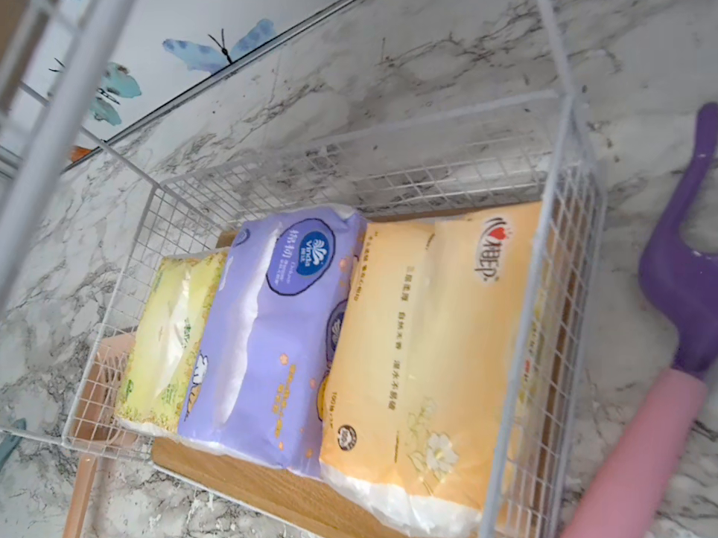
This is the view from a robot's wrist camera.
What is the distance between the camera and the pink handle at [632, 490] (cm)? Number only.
20.4
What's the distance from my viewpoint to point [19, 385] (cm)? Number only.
56.4
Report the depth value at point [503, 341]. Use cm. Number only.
20.6
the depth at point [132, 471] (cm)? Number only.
39.1
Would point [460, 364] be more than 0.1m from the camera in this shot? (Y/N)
Y
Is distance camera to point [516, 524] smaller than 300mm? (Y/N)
Y
